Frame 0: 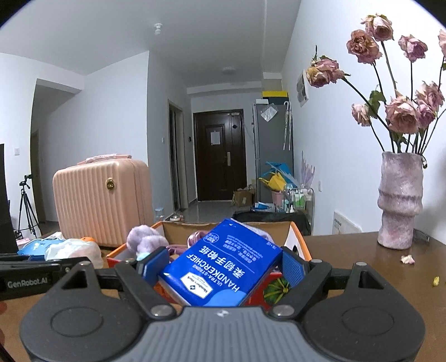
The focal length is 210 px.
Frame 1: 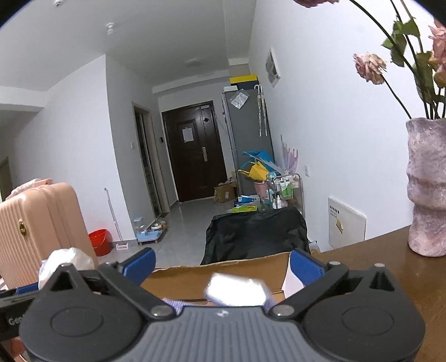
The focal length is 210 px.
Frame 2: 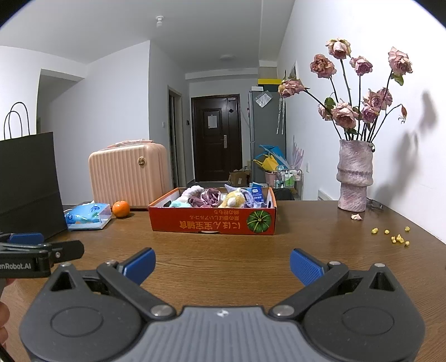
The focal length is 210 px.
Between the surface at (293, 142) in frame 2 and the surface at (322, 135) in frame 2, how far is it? about 109 cm
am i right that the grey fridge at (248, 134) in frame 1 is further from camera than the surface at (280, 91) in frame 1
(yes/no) yes
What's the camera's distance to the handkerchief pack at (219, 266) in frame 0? about 12 cm
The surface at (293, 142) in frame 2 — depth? about 248 cm
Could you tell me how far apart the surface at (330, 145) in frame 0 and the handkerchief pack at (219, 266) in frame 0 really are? about 156 cm
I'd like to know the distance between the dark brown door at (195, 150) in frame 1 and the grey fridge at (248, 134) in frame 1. about 203 cm
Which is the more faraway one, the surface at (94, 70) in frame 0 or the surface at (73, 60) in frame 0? the surface at (94, 70) in frame 0
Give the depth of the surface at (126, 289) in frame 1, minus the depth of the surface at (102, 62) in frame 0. -221 cm
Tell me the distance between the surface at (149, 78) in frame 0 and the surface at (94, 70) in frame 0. about 119 cm
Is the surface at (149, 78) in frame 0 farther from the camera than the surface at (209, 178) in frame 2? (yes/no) no
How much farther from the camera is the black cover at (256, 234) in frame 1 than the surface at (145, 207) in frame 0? 46 cm
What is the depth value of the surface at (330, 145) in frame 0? about 137 cm
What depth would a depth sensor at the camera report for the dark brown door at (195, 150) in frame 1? about 443 cm
